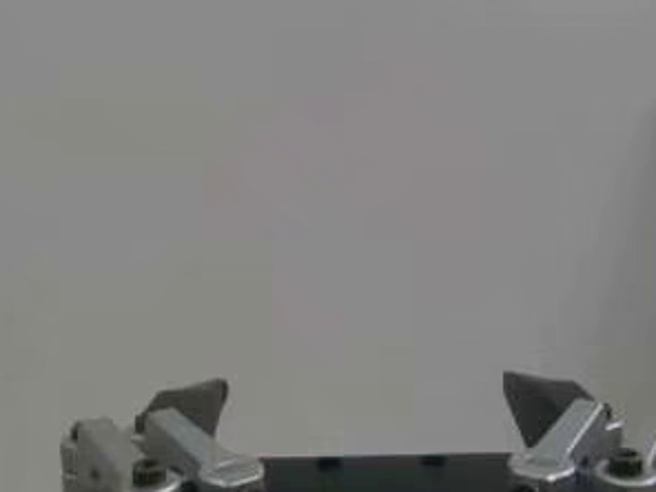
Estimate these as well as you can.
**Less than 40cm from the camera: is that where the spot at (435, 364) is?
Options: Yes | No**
No

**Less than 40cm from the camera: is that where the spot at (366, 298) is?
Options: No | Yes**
No

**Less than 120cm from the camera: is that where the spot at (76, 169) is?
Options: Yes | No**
Yes

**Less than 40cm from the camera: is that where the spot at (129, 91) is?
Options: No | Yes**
No

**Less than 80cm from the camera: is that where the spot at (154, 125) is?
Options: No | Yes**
Yes

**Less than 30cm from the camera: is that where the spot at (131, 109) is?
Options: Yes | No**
No

